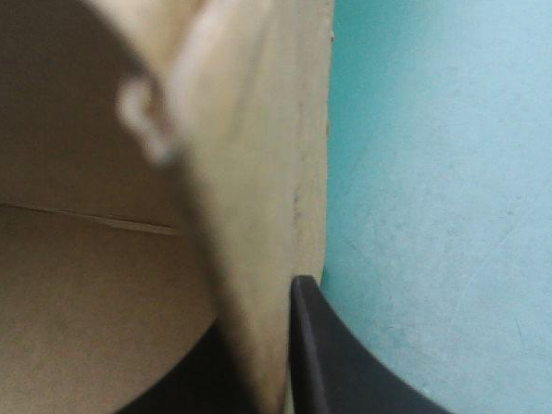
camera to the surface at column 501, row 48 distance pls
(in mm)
268 millimeters.

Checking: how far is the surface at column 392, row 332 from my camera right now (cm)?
21.4 centimeters.

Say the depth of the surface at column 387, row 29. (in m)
0.292 meters.

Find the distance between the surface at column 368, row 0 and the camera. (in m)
0.307 meters.

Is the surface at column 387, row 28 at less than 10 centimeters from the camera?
No.

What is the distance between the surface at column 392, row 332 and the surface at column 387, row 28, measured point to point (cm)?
19.0 centimeters.

